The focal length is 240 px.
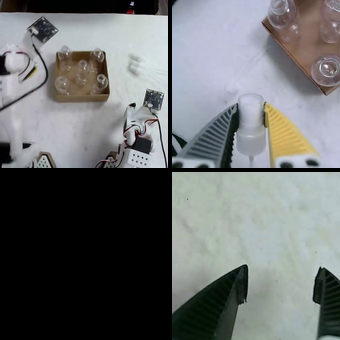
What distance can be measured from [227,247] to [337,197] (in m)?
0.102

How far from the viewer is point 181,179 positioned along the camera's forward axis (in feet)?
0.672

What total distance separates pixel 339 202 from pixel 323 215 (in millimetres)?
19

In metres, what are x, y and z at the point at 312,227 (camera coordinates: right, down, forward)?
(0.046, -0.024, 0.191)

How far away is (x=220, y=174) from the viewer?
205 millimetres

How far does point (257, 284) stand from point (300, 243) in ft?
0.156

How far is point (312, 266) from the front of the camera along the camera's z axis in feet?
0.594

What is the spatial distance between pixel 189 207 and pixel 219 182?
34 millimetres

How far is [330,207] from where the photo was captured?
0.195 m

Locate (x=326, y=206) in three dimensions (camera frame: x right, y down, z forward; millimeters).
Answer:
(59, -42, 196)

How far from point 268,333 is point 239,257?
0.197 ft

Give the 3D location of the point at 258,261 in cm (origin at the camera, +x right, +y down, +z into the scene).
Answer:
(0.2, 0.4, 18.4)

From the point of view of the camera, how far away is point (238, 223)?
19.2cm

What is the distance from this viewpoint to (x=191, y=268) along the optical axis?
18.0 cm

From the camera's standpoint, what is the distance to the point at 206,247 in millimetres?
186

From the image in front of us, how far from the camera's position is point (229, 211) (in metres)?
0.195

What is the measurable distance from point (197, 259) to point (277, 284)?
2.51 inches

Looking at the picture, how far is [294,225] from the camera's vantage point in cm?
19.1
